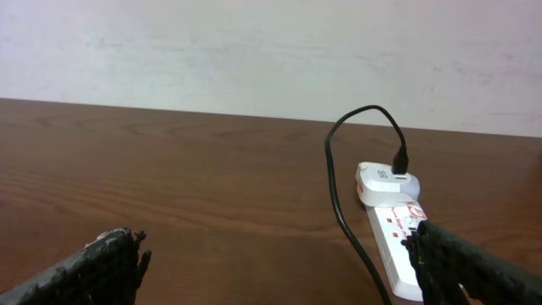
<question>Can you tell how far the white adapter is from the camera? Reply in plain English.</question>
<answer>That's 320 mm.</answer>
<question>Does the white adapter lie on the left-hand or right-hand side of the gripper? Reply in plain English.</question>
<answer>Looks like right.</answer>
